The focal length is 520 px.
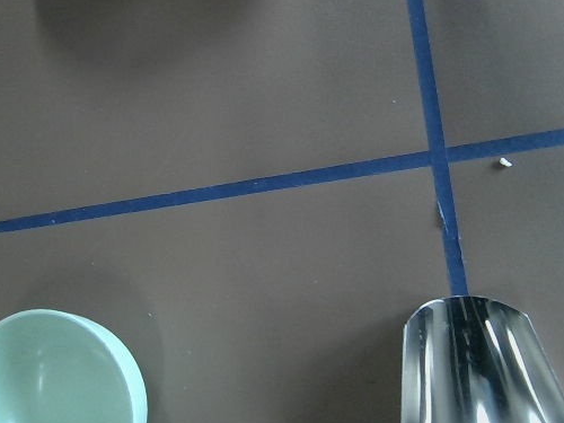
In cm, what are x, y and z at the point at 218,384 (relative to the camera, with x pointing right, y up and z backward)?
(-4.4, -12.0, -35.9)

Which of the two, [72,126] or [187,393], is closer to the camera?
[187,393]

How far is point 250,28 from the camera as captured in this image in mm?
379

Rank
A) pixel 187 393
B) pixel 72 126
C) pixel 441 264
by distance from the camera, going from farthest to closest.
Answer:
pixel 72 126, pixel 187 393, pixel 441 264

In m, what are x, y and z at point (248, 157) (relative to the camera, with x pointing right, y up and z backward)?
(-0.024, 0.038, -0.370)

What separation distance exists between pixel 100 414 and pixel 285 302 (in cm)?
15.8

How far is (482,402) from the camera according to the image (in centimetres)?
30.0

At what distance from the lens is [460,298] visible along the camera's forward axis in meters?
0.32

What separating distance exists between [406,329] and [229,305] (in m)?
0.12

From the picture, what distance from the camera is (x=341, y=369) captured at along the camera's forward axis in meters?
0.34

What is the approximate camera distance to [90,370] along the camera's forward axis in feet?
1.23

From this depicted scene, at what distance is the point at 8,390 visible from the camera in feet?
1.23

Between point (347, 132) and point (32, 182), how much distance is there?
0.25 meters

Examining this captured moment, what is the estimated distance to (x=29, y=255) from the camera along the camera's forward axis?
403 millimetres

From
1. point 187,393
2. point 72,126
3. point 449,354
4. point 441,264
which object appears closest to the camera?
point 449,354

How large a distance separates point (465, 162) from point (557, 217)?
2.49 inches

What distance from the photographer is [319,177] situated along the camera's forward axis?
14.06 inches

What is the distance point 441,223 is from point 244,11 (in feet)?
0.68

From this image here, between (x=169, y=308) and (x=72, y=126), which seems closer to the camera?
(x=169, y=308)

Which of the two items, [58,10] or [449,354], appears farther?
[58,10]

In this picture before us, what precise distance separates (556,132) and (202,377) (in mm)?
281

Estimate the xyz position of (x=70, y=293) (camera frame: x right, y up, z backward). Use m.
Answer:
(-0.162, -0.063, -0.393)

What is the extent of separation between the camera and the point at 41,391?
0.38 meters
